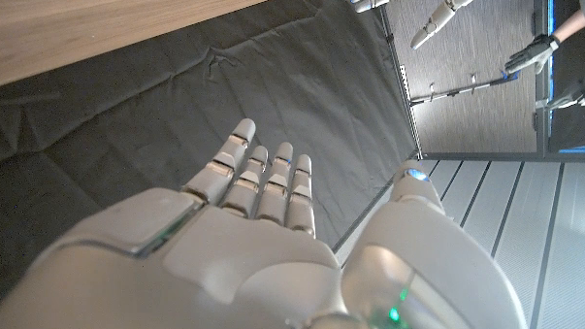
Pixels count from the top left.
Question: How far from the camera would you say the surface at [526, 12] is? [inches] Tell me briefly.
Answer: Along the camera's viewing axis, the surface at [526, 12] is 47.7 inches out.

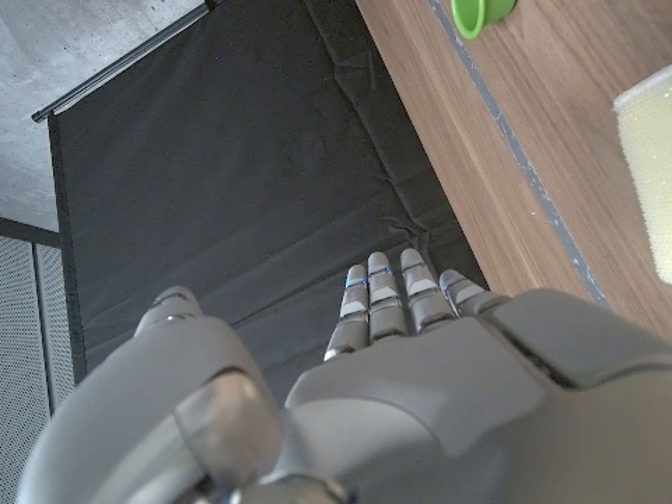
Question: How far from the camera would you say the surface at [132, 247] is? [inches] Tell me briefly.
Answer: Along the camera's viewing axis, the surface at [132, 247] is 29.3 inches out.

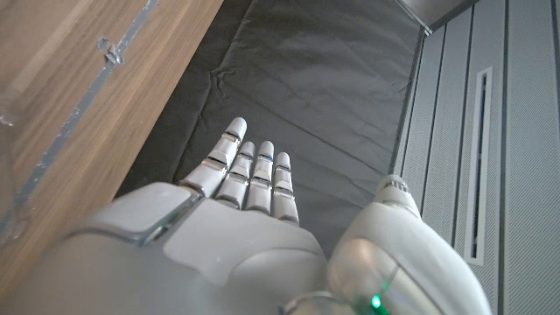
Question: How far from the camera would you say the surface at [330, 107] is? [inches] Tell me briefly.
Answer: Along the camera's viewing axis, the surface at [330, 107] is 29.4 inches out.

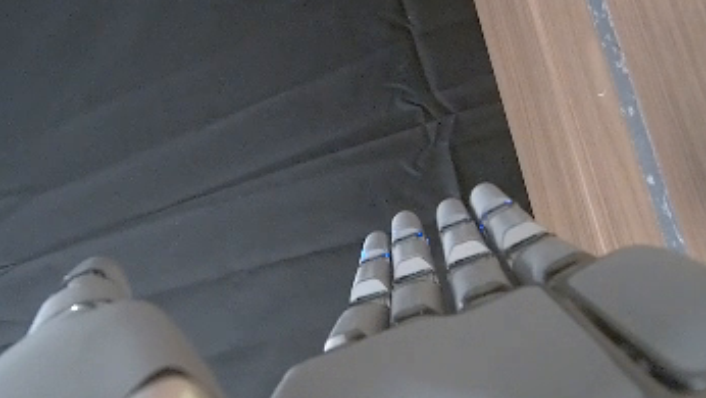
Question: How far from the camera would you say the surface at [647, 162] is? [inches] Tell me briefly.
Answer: Along the camera's viewing axis, the surface at [647, 162] is 10.3 inches out.

